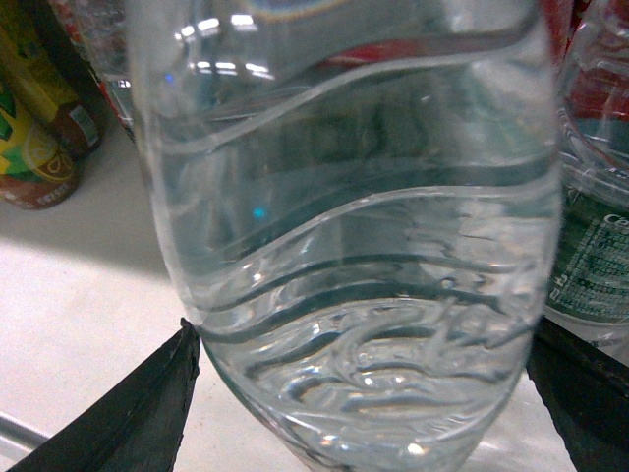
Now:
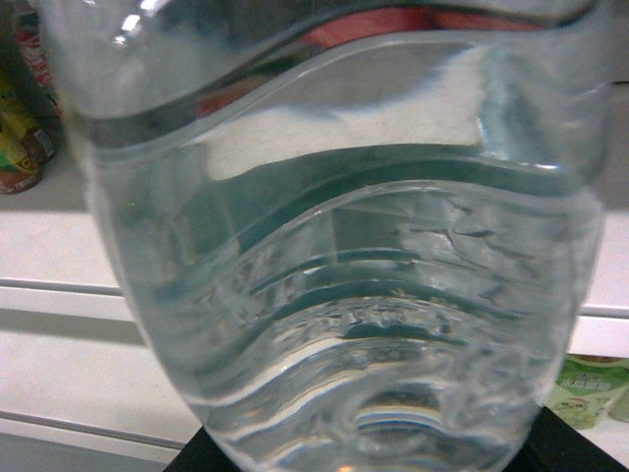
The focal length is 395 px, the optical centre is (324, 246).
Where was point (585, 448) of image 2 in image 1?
on the gripper
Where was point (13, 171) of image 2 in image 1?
[34, 180]
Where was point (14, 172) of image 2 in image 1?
[35, 181]
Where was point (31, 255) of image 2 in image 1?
[48, 357]
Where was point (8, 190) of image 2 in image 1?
[27, 206]
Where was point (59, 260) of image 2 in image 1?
[92, 383]
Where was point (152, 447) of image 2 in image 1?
out of view
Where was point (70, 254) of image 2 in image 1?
[111, 372]
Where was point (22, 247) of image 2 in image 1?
[35, 332]
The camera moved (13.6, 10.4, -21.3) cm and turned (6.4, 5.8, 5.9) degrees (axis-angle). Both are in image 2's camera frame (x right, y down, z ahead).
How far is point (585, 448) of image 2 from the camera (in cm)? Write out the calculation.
In image 1: it moves with the camera, so can't triangulate
Depth: about 6.1 cm
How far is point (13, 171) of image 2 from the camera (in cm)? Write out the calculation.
In image 1: (34, 180)
Lens distortion: small
Corrected for the turn = (34, 180) rotated by (-6.4, -5.8, -5.9) degrees = (-33, 255)
Parallax in y = 255 - 171 = 84 px
Pixels from centre = 255 - 246 = 9 px
Depth = (focal length * move down - pixels from centre * move ahead) / parallax = (395 * 10.4 - 9 * (-21.3)) / 84 = (4108 - (-191.7)) / 84 = 4299.7 / 84 = 51.2 cm
